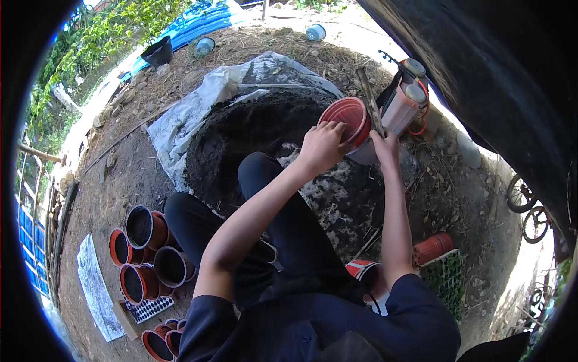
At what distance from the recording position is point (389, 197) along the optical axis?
0.421 meters

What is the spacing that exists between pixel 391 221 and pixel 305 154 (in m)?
0.267

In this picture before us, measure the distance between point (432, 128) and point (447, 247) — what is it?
808mm

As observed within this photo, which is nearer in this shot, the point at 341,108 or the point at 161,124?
the point at 341,108

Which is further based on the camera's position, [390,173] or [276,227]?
[276,227]

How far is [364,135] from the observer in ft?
1.493

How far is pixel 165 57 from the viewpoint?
3.808ft

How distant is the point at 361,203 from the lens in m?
0.966

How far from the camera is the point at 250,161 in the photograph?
451 millimetres

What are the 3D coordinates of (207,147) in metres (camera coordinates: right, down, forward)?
(-0.480, -0.202, 0.876)

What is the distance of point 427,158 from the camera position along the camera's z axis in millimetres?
1066

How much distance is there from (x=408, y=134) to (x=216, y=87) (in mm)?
1366

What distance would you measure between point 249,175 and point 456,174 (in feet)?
4.696

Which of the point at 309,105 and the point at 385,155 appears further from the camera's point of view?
the point at 309,105

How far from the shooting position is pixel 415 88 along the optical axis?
665 mm

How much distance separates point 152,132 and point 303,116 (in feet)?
3.627

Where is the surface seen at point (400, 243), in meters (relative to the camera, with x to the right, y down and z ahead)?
(0.252, 0.142, 0.395)

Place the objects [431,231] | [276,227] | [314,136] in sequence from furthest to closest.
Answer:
[431,231]
[276,227]
[314,136]

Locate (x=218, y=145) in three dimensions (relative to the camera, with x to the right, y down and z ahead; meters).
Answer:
(-0.412, -0.205, 0.874)

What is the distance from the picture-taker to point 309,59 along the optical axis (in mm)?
1273

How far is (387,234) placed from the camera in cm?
42.1

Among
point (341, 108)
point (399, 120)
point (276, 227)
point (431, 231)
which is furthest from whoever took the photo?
point (431, 231)

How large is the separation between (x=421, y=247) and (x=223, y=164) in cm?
113.0
